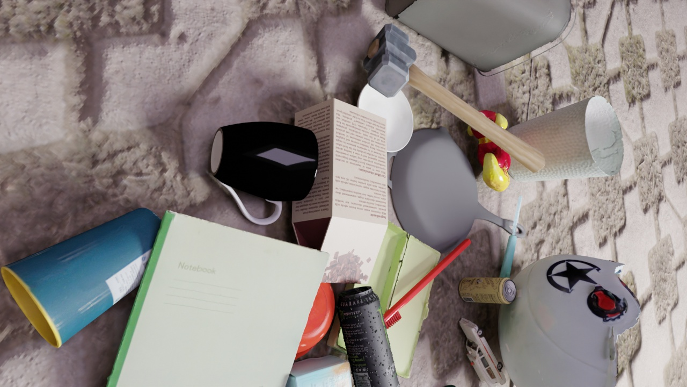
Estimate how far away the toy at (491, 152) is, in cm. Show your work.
Edge pixels: (486, 110), (492, 189)
Actual span ~ 13.2 cm
Span in pixels = sqrt((492 - 486)**2 + (189 - 110)**2) = 79 px
Focal length ~ 490 px
Depth = focal length * actual span / span in pixels = 490 * 13.2 / 79 = 81.9 cm
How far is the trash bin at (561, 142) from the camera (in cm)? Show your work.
Edge pixels: (508, 130), (621, 130)
Actual span ~ 19.6 cm
Span in pixels = 621 - 508 = 113 px
Depth = focal length * actual span / span in pixels = 490 * 19.6 / 113 = 85.0 cm
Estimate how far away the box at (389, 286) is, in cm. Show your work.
Edge pixels: (438, 252), (398, 376)
Actual span ~ 17.6 cm
Span in pixels = sqrt((438 - 398)**2 + (376 - 252)**2) = 130 px
Depth = focal length * actual span / span in pixels = 490 * 17.6 / 130 = 66.3 cm
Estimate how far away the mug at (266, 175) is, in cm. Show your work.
Edge pixels: (209, 167), (318, 167)
Actual span ~ 12.0 cm
Span in pixels = 318 - 209 = 109 px
Depth = focal length * actual span / span in pixels = 490 * 12.0 / 109 = 53.9 cm
